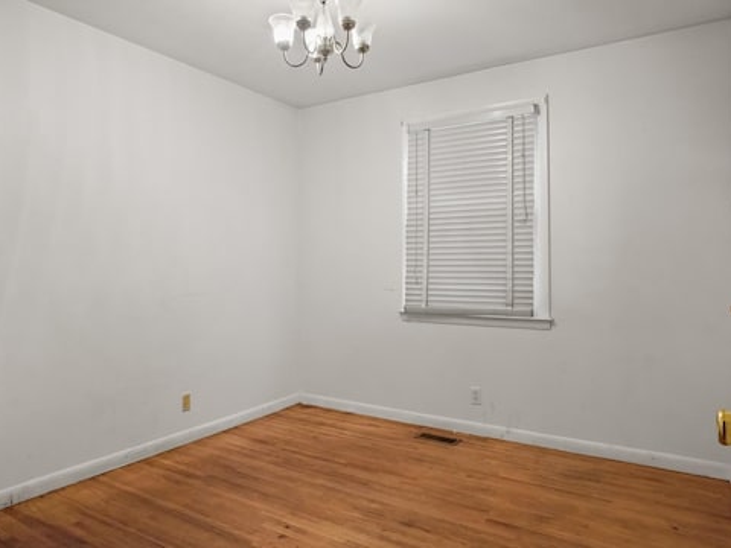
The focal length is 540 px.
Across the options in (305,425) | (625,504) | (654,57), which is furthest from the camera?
(305,425)

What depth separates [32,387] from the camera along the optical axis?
2940 mm

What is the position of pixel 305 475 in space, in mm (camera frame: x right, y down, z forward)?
(-365, 1222, 3242)

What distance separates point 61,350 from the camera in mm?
3083

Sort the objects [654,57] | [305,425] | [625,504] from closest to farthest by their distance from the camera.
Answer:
[625,504]
[654,57]
[305,425]

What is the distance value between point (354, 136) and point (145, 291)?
216cm

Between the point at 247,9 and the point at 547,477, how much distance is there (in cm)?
323

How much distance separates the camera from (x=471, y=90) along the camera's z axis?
4041 mm

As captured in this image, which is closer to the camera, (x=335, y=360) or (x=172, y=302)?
(x=172, y=302)

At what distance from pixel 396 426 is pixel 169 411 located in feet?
5.60

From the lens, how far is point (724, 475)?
10.4 feet

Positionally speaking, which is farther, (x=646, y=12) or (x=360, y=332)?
(x=360, y=332)

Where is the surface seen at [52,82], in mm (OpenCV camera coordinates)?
(-1774, -1083, 3019)

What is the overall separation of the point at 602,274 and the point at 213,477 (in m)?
2.78

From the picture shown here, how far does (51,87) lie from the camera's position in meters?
3.01

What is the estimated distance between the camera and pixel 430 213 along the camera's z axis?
4233mm

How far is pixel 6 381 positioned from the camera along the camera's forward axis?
111 inches

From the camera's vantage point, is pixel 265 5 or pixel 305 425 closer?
pixel 265 5

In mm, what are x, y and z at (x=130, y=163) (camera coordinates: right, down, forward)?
(-1528, -717, 3463)

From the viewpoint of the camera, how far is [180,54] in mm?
3661

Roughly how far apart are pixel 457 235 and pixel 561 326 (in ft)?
3.29

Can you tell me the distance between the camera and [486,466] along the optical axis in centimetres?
338

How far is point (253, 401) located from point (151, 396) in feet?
3.32
